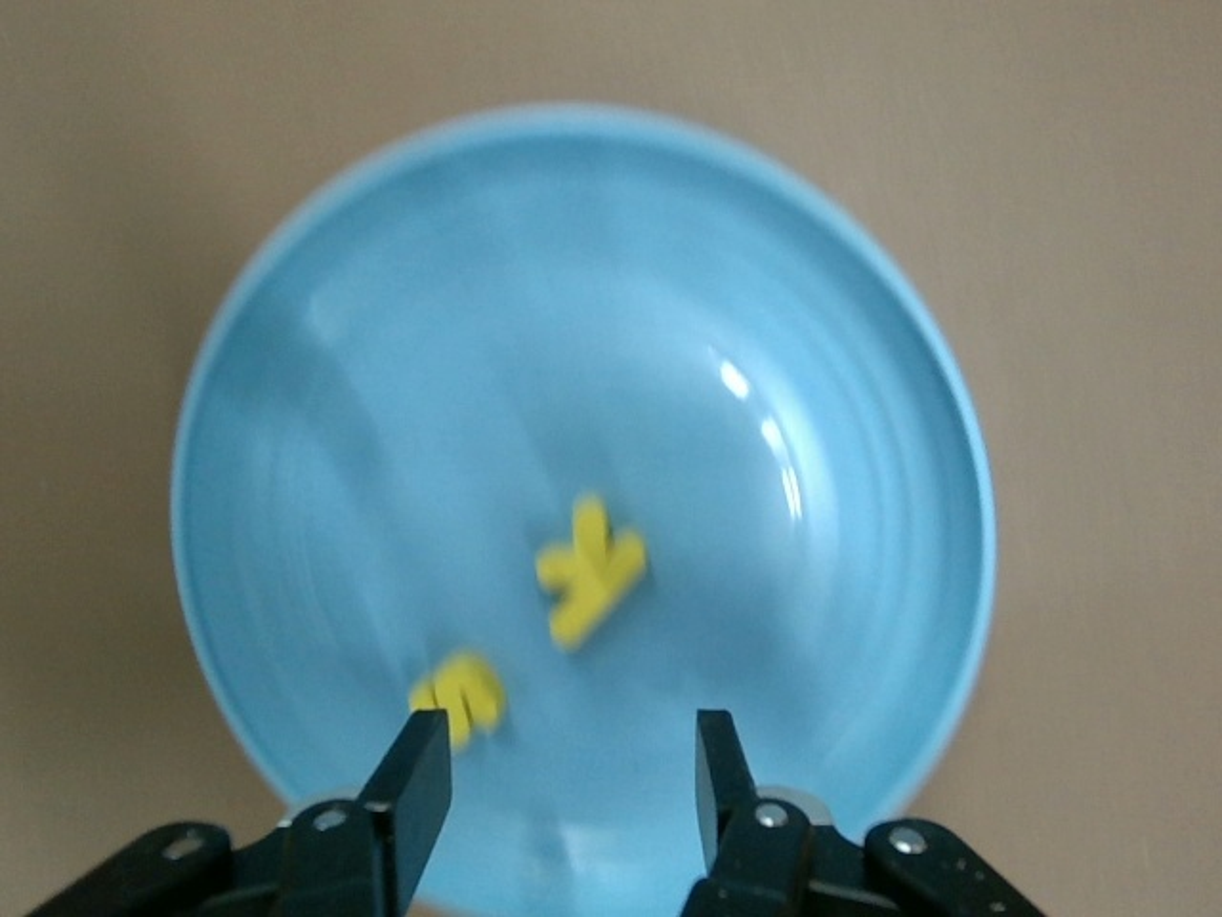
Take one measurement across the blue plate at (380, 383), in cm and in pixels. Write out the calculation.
Real size ≈ 19.4 cm
Edge pixels: (172, 512), (993, 512)
Size in the image = 993 - 172 = 821 px
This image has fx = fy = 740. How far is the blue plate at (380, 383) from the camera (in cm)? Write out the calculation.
Distance = focal length * real size / size in the image = 740 * 19.4 / 821 = 17.5 cm
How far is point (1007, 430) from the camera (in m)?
0.18
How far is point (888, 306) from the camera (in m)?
0.16
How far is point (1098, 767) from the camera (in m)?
0.19
